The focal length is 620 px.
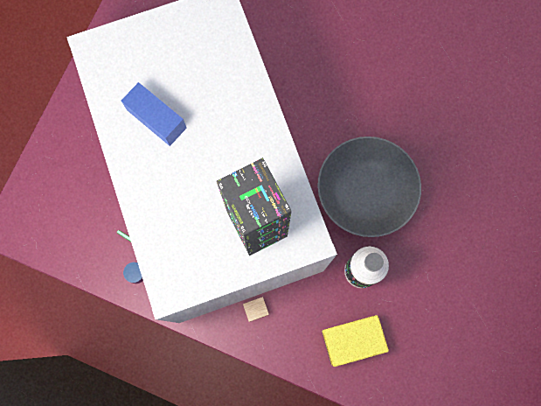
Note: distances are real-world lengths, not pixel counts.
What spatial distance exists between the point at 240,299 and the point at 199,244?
0.223m

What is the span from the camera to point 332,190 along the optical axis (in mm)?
1166

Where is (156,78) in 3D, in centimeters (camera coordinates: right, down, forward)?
(-17.9, -19.5, 97.1)

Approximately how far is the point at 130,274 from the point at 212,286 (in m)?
0.275

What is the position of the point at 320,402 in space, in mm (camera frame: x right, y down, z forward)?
(159, 639, 1996)

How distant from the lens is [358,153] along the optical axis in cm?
117.4

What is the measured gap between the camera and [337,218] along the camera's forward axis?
3.733 feet

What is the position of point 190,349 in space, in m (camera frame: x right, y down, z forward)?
(-0.260, 0.478, 2.031)

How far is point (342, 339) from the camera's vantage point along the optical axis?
1084mm

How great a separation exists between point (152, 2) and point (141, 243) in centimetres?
58.4

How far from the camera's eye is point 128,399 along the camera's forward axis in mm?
1740

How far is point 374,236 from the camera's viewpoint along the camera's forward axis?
1111 mm

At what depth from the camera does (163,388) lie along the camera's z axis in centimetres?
200.5

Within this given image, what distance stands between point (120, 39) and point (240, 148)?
26.4 cm

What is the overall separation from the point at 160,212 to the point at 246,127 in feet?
0.604

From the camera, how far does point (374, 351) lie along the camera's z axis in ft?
3.545

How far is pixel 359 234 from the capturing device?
3.647 feet
